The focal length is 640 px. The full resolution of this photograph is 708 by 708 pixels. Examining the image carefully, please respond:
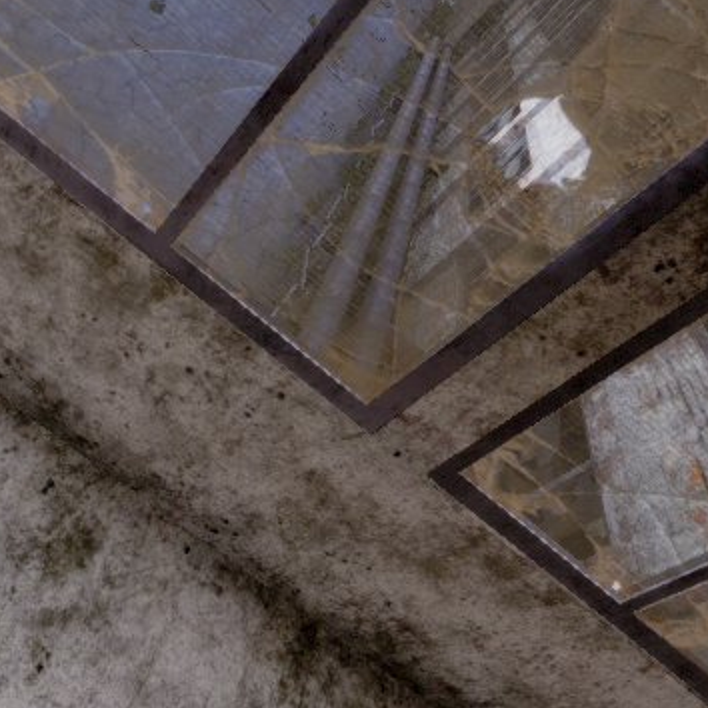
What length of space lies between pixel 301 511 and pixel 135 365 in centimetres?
69

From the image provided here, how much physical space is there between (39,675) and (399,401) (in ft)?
3.79

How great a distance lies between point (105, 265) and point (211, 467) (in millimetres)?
728

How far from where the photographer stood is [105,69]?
39.4ft

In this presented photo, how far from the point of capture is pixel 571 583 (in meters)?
2.10

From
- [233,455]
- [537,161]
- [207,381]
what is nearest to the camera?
[207,381]

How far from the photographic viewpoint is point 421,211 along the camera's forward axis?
17.7m

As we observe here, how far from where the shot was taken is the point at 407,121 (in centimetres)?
1916

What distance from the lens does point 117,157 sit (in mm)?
10748

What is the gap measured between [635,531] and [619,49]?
42.1 ft

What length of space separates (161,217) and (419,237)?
26.5 feet

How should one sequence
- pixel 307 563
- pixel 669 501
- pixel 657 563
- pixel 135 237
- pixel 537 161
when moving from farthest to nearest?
pixel 537 161
pixel 669 501
pixel 657 563
pixel 307 563
pixel 135 237

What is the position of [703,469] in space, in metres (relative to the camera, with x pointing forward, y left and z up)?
(5.34, -2.78, -0.88)

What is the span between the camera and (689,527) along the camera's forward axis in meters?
4.88

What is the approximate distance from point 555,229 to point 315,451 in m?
9.41

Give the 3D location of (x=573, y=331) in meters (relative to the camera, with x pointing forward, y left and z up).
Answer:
(1.55, -0.52, 0.06)

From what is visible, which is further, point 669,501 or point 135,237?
point 669,501

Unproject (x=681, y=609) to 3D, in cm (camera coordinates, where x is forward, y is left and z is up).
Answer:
(472, -223, -170)

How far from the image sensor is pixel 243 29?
1811 cm

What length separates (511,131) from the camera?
52.0ft

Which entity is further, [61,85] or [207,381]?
[61,85]

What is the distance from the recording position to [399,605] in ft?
7.48

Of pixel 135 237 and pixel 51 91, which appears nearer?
pixel 135 237
